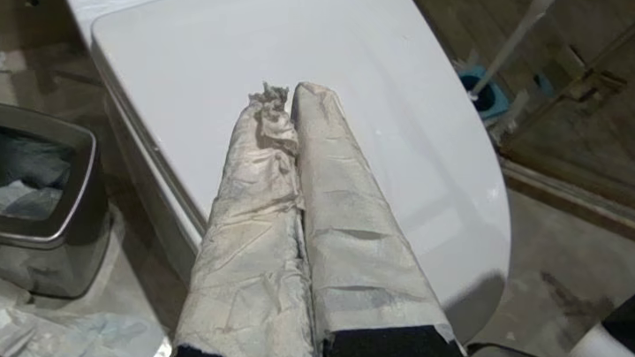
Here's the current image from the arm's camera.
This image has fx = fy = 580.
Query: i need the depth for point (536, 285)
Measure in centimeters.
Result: 113.9 cm
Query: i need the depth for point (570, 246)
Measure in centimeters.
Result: 118.7 cm
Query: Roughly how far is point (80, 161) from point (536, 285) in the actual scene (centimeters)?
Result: 84.7 cm
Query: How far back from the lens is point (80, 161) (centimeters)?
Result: 71.8 cm
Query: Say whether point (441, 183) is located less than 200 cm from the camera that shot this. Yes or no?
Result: yes
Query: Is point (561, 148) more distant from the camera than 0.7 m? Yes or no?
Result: yes
